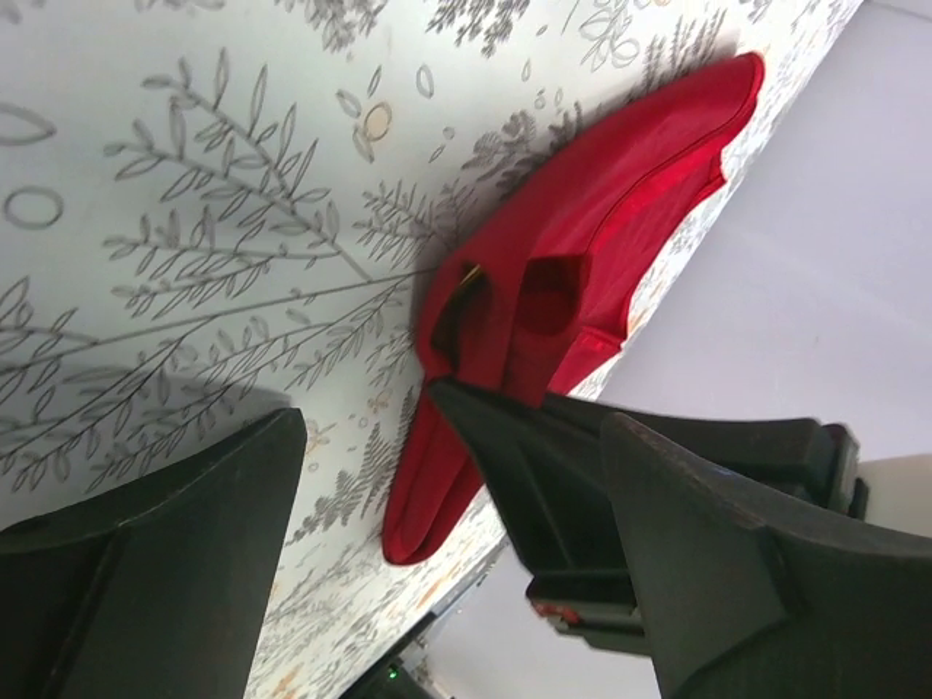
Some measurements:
Relative to my fingertips, how far to the side is the red napkin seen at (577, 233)?
From here, 3.8 cm right.
i need the depth for the red napkin
The depth is 17.3 cm.
